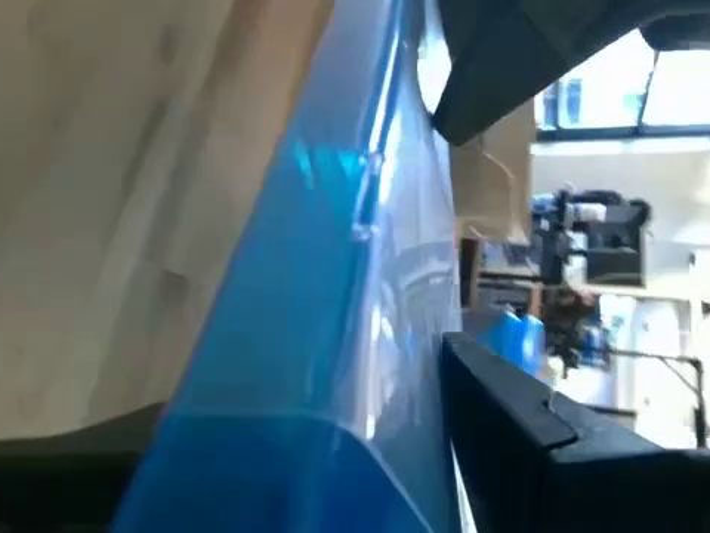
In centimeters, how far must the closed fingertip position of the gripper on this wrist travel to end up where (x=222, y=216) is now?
8.1

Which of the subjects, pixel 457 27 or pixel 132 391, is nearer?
pixel 132 391

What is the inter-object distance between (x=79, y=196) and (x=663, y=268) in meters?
3.987

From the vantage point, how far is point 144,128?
0.125 meters

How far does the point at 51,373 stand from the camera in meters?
0.105

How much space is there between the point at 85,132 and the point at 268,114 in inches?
3.11

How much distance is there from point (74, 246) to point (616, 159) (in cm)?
371.5

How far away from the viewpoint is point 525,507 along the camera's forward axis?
0.207 ft

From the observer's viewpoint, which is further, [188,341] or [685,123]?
[685,123]

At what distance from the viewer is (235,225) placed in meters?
0.163

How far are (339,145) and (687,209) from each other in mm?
4085

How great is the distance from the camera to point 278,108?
185 mm

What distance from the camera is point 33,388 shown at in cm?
10.1

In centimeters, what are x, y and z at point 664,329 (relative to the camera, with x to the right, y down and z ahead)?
(210.0, 42.6, 316.4)

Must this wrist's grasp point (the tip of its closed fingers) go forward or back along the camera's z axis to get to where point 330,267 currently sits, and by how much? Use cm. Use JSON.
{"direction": "back", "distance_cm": 4.4}

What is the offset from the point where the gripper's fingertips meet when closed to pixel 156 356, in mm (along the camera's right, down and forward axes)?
(-68, 6, 23)

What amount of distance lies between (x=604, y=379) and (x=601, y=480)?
3.388 meters

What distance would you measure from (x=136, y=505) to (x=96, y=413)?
0.094 metres

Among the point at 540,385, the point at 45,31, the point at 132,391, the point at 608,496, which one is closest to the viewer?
the point at 608,496

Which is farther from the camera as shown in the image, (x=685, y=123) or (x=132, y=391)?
(x=685, y=123)

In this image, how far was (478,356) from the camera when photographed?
0.089m

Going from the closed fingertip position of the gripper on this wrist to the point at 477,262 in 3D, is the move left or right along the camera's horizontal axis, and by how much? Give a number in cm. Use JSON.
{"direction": "right", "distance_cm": 13.0}

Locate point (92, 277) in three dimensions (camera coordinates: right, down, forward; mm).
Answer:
(-62, 3, 113)

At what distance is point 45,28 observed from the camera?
0.100 metres

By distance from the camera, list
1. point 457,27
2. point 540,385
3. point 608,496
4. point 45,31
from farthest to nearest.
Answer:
point 457,27 > point 45,31 > point 540,385 > point 608,496

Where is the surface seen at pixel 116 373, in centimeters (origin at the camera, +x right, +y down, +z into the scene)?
(-6.0, 2.7, 12.0)

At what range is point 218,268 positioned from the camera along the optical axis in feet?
0.509
